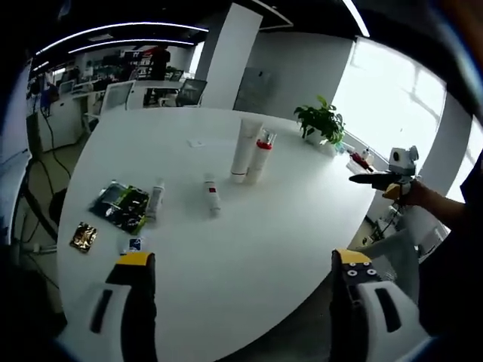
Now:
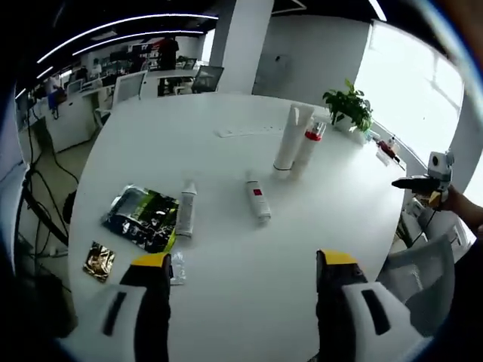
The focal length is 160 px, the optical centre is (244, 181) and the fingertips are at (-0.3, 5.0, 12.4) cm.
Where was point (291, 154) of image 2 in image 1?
[245, 161]
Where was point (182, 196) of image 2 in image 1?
[153, 189]
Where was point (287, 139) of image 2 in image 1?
[240, 148]
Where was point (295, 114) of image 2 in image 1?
[245, 126]
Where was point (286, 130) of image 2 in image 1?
[239, 140]
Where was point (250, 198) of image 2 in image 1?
[206, 195]
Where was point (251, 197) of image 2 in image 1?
[207, 194]
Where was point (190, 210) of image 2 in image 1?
[157, 199]
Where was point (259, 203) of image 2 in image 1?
[212, 198]
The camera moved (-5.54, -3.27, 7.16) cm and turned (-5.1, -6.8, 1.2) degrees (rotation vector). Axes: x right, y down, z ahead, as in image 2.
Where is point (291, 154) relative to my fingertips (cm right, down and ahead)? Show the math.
Same point in image 1: (245, 161)
Lens distortion: too large to triangulate
Depth by eye ≈ 33.7 cm
Right of the camera ≈ 10.4 cm
Down from the camera ≈ -5.7 cm
From the fingertips = (right, down, depth) - fingertips = (10.4, -5.7, 33.7) - (-0.3, 5.0, 12.4) = (10.7, -10.7, 21.3) cm
Is that point where the fingertips would close? no
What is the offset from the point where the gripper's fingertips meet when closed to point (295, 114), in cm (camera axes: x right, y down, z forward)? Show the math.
Same point in image 1: (245, 126)
Lens distortion: too large to triangulate
Depth by eye ≈ 27.2 cm
Right of the camera ≈ 9.7 cm
Down from the camera ≈ -12.6 cm
From the fingertips = (right, down, depth) - fingertips = (9.7, -12.6, 27.2) - (-0.3, 5.0, 12.4) = (10.0, -17.6, 14.8) cm
Is that point where the fingertips would close? no
